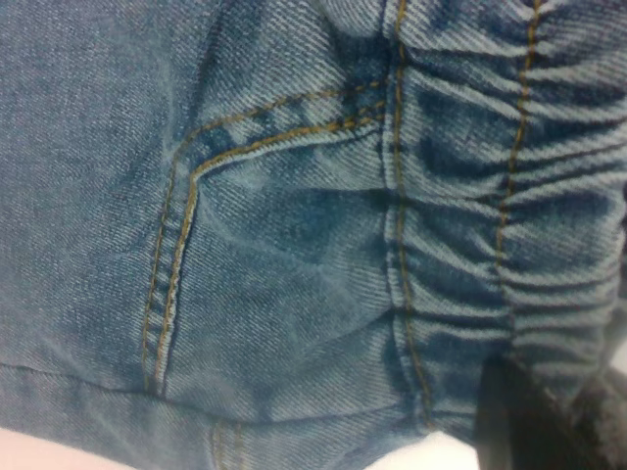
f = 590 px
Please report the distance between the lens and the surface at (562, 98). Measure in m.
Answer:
0.104
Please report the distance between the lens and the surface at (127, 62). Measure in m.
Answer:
0.141
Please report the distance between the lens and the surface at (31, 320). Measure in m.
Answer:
0.176
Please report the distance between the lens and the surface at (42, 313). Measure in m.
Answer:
0.174
